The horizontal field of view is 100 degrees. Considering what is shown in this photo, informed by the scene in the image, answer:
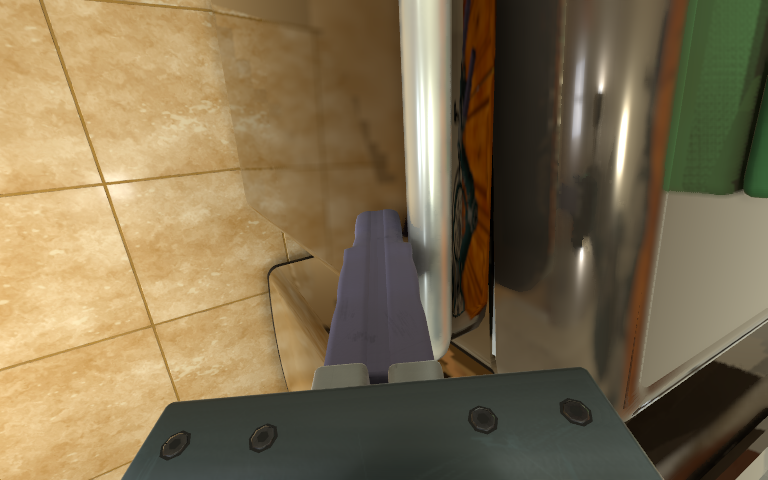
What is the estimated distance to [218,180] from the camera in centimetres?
95.5

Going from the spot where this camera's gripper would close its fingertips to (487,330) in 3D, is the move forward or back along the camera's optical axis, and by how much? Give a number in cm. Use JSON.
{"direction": "forward", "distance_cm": 4.5}

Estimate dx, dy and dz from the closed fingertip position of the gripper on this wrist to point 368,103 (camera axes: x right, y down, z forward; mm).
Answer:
(-6, -66, 7)

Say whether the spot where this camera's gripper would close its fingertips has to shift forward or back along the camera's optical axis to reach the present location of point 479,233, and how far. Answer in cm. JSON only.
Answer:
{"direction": "back", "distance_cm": 2.1}

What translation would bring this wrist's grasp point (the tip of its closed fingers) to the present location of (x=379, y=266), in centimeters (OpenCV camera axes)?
(0.1, 1.8, -5.1)

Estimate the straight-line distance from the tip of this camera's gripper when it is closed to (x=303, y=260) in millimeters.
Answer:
968

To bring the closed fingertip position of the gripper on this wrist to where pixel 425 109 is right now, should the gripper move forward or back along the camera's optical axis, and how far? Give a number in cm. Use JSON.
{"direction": "back", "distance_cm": 5.1}

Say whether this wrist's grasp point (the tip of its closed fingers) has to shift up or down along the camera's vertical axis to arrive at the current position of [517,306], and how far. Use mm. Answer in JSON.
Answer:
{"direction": "down", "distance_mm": 46}

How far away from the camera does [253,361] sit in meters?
1.124

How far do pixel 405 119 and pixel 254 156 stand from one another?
1.516ft

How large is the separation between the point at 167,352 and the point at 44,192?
527 millimetres

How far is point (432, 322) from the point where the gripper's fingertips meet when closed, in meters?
0.057

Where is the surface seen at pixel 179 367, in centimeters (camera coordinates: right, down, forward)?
(-64.2, 40.0, 100.7)

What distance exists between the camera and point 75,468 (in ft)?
3.029

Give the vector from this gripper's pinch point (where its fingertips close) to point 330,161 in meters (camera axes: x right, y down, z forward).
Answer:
(-0.037, -0.050, 0.070)

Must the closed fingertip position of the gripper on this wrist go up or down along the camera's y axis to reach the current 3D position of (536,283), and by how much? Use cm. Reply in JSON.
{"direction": "down", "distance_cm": 3.1}

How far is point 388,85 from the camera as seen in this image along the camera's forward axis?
0.155 metres

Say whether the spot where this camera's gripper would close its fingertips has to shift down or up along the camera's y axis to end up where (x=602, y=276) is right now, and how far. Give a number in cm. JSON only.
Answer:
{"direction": "down", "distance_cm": 2.5}

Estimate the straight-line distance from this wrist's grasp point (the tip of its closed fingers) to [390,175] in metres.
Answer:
0.027

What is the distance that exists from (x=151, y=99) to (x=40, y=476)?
1.077 metres
